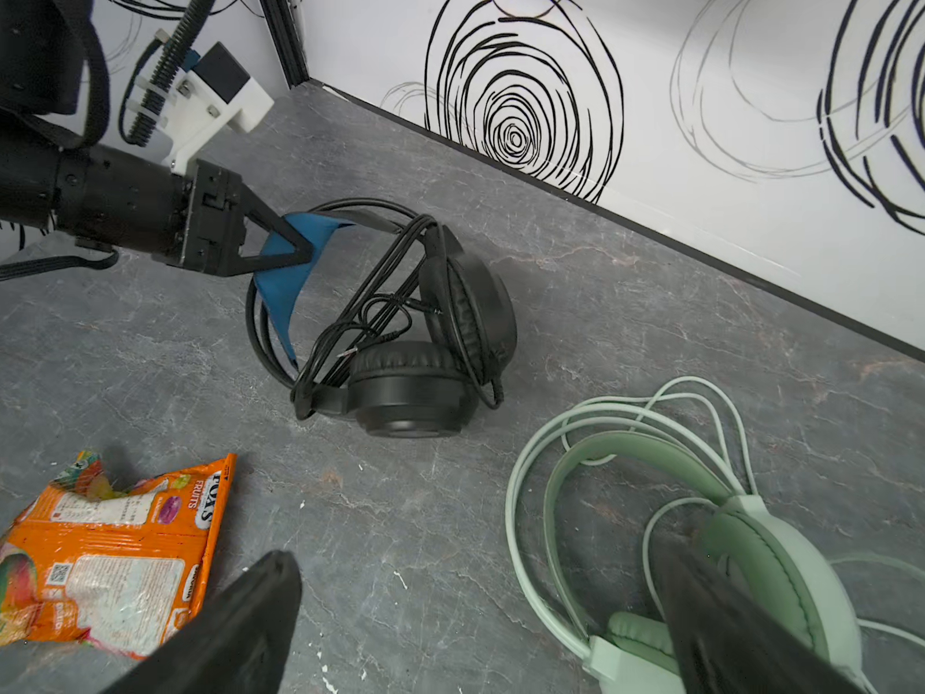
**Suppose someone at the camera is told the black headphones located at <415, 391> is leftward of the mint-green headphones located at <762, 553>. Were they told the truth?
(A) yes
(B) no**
(A) yes

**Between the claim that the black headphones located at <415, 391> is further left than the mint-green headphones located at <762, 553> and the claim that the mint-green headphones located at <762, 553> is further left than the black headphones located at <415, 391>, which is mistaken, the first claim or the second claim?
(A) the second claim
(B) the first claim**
(A) the second claim

